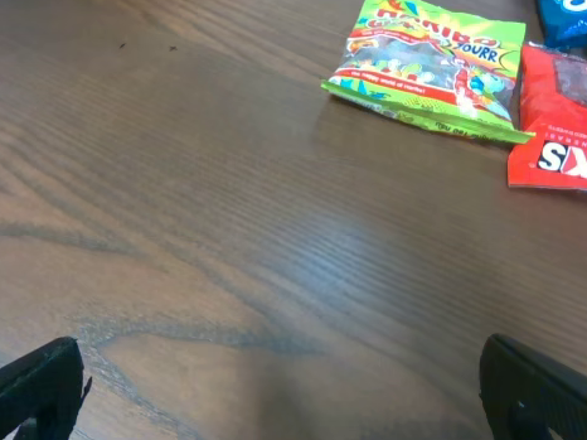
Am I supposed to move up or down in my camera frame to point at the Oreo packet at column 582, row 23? Needs to go up.
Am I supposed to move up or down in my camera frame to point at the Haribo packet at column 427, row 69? Needs to go up.
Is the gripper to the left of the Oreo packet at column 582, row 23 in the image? Yes
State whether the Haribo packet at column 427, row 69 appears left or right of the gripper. Right, that's it.
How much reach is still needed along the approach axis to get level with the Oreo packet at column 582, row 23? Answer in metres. Around 0.318 meters forward.
